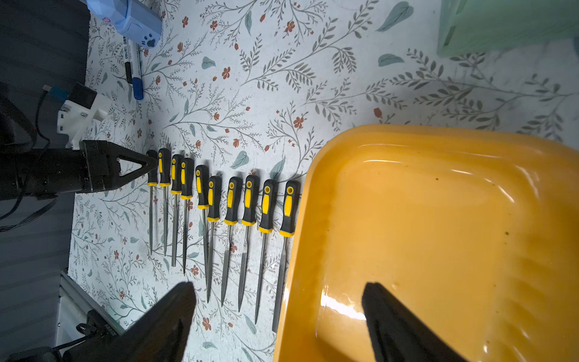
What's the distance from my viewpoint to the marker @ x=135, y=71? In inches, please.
15.9in
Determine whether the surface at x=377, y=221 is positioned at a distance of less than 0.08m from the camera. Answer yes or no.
no
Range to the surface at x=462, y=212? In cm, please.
16.7cm
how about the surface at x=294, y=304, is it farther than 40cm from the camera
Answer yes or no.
no
